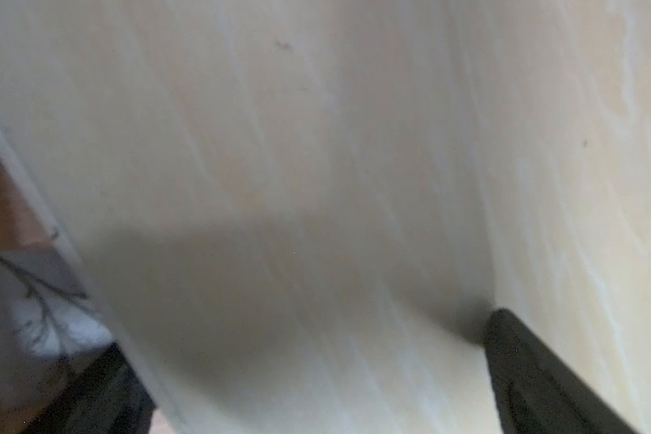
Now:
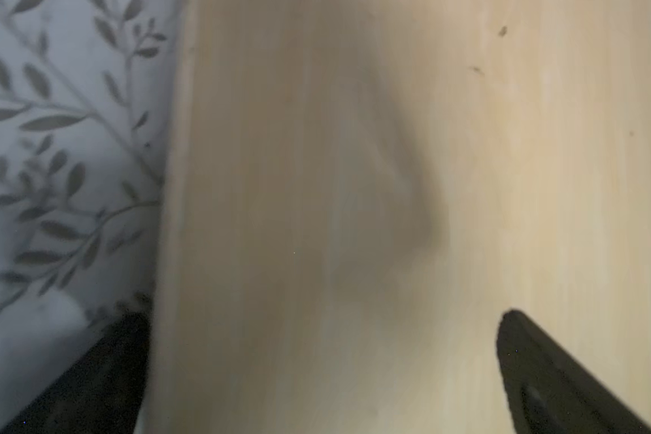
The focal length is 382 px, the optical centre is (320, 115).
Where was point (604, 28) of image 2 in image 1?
out of view
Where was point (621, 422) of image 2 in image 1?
on the gripper
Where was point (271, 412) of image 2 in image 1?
out of view
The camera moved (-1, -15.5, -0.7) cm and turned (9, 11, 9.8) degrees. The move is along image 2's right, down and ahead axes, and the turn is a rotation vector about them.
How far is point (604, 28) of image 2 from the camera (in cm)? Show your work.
In image 1: out of view, so can't triangulate
Depth ≈ 18.0 cm
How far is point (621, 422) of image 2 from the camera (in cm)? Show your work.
In image 1: it moves with the camera, so can't triangulate
Depth ≈ 6.2 cm
